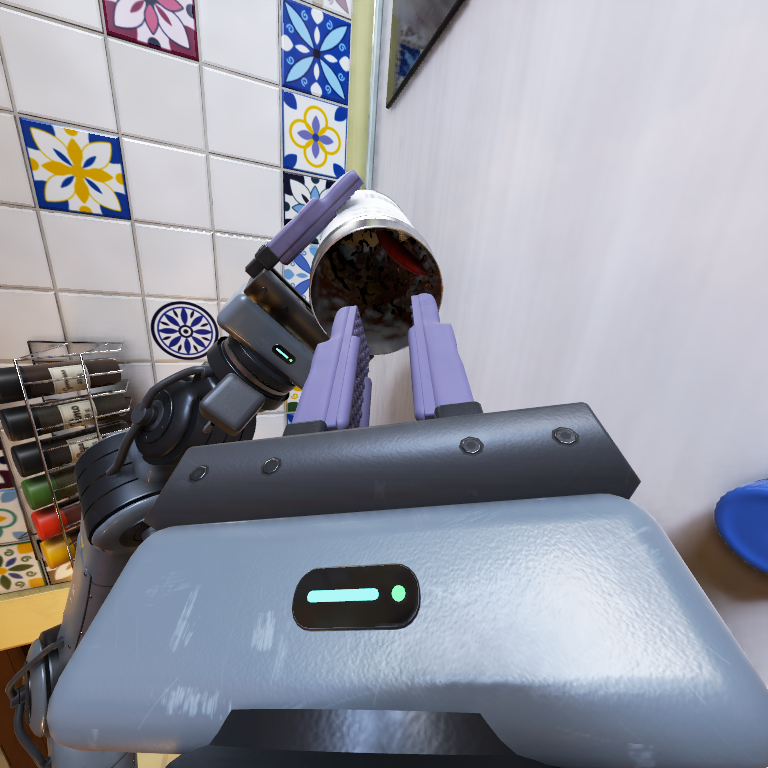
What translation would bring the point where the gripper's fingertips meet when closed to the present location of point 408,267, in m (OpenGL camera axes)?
(0.013, 0.042, -0.035)

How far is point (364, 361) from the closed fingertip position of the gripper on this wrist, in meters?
0.023

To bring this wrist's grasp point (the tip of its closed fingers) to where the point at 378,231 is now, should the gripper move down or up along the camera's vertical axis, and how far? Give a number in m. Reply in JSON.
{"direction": "up", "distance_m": 0.071}

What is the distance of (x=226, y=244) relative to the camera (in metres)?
0.485

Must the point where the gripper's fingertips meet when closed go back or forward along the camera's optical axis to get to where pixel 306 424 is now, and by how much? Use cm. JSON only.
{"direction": "back", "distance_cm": 6.4}

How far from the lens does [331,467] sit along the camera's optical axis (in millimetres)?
64

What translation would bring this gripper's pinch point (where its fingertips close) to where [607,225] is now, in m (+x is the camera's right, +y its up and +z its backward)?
(0.118, 0.056, -0.013)

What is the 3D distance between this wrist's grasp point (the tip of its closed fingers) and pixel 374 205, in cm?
9.7

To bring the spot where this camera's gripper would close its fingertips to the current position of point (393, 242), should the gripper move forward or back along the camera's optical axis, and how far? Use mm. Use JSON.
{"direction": "forward", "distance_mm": 39}

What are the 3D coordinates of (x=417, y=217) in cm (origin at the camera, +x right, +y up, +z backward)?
(4.1, 20.3, -37.1)

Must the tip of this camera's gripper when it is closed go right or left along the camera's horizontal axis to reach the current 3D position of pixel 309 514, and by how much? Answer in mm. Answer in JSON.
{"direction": "left", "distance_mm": 17}

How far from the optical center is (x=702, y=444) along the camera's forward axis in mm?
130

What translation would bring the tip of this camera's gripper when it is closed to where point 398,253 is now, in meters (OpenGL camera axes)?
(0.007, 0.052, -0.037)

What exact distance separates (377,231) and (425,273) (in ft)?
0.155

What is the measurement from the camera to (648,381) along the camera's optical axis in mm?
148

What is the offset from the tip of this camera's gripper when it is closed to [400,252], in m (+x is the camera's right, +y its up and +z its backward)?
(0.008, 0.052, -0.036)

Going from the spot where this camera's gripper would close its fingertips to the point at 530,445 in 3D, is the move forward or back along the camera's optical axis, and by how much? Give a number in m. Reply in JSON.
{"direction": "back", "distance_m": 0.092}

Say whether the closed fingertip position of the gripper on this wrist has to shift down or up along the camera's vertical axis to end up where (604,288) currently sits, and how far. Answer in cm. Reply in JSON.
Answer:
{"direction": "up", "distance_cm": 2.3}
